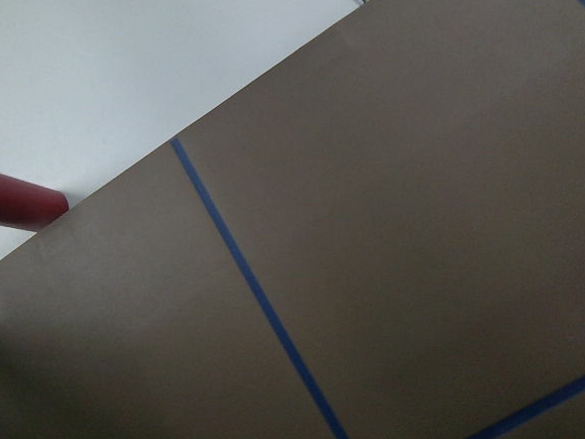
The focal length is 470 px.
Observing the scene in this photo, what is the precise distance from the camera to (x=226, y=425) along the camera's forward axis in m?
0.44

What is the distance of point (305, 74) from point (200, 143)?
132 mm

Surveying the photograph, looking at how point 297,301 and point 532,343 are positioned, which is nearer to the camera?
point 532,343

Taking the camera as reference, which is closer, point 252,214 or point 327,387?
point 327,387

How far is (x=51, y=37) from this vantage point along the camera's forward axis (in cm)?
71.4

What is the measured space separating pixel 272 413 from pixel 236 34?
1.538 feet

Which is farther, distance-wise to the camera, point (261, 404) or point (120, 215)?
point (120, 215)

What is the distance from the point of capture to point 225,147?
19.38 inches

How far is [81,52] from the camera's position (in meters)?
0.69

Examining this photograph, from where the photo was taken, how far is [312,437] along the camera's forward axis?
420 mm

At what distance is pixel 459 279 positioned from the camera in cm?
41.2

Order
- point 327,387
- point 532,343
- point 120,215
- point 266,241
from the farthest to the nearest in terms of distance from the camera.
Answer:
point 120,215
point 266,241
point 327,387
point 532,343

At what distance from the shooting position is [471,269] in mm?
410

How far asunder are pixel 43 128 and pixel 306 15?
0.41 meters

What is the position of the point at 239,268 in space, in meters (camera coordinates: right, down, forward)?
(-0.053, 0.049, 0.466)

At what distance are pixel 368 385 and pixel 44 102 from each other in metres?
0.61

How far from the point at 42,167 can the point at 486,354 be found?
2.038 feet

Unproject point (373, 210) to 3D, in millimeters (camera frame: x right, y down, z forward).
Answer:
(76, -8, 441)

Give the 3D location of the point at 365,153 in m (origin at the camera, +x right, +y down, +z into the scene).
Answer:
(0.070, -0.063, 0.453)

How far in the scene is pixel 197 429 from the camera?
1.471 feet

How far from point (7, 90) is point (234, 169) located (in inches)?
18.48

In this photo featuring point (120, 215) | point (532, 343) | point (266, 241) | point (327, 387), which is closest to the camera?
point (532, 343)

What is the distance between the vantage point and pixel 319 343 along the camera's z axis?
17.04 inches
